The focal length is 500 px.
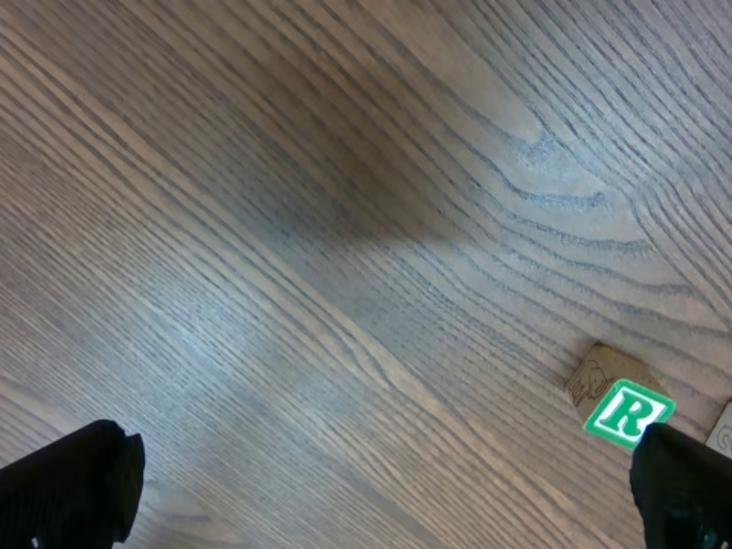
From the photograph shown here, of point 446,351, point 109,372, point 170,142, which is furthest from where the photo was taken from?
point 109,372

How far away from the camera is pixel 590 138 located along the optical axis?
203mm

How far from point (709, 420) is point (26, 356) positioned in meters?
0.36

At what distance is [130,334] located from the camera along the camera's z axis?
0.26m

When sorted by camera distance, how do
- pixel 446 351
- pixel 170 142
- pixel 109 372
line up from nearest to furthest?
pixel 170 142 < pixel 446 351 < pixel 109 372

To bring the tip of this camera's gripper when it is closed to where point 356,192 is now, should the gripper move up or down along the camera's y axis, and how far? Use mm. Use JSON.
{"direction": "up", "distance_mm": 70}

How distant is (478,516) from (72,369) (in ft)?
0.79

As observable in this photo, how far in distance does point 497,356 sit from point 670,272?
0.282ft

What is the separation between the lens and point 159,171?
224 millimetres

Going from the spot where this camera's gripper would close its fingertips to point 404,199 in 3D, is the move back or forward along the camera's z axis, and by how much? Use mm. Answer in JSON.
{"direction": "forward", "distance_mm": 124}

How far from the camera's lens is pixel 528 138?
205 millimetres

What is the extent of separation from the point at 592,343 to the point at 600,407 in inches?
1.35

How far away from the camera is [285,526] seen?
0.30 m

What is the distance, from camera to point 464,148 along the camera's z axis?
0.21 meters

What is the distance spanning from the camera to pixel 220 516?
299 millimetres

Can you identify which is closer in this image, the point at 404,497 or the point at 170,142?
the point at 170,142

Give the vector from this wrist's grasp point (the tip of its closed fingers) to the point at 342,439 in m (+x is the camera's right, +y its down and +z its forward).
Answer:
(-0.012, 0.056, 0.175)

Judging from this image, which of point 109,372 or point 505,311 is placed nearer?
point 505,311

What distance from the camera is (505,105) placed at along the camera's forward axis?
0.20 metres

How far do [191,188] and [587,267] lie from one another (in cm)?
18.3

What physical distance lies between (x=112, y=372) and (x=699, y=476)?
270mm

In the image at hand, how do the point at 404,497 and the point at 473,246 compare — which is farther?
the point at 404,497

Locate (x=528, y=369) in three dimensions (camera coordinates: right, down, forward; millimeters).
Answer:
(80, 47, 244)

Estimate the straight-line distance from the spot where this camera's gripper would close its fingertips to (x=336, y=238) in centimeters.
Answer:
14.3

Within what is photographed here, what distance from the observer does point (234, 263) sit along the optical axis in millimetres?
237

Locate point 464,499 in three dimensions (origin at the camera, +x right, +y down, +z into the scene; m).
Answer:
(0.056, 0.127, 0.278)

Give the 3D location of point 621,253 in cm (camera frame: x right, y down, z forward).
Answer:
(11.4, -0.9, 21.9)
